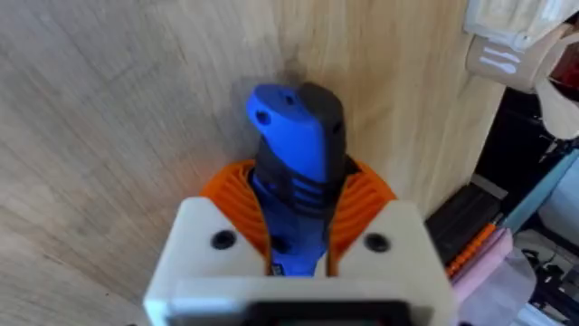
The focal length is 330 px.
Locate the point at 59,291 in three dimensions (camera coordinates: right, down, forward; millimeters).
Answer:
(-114, 65, 162)

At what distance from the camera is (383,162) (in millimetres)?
339

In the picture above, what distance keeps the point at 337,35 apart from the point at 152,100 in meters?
0.114

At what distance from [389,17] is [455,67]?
148 mm

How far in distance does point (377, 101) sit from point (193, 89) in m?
0.164

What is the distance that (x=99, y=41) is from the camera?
4.63 inches

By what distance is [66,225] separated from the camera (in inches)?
5.74

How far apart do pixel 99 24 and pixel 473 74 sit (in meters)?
0.379

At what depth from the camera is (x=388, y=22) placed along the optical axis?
0.224 meters

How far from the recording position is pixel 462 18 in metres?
0.286

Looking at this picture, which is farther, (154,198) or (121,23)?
(154,198)

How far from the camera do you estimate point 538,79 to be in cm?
27.3

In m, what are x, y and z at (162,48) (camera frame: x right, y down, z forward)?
(-0.053, -0.044, 0.133)

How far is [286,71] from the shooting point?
0.608ft

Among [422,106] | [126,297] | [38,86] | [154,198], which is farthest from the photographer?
[422,106]

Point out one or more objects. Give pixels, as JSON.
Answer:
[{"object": "blue screwdriver", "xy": [294, 155]}]

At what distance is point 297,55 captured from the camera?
0.605ft

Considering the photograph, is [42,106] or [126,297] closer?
[42,106]
